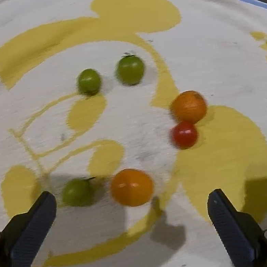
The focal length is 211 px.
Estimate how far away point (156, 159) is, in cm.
22.7
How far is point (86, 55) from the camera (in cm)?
26.7
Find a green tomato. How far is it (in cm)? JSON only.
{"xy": [76, 192], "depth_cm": 18.9}
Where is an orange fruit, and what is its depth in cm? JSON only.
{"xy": [131, 186], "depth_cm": 18.9}
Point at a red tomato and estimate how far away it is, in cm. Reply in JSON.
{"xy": [184, 134], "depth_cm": 21.7}
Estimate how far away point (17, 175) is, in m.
0.207
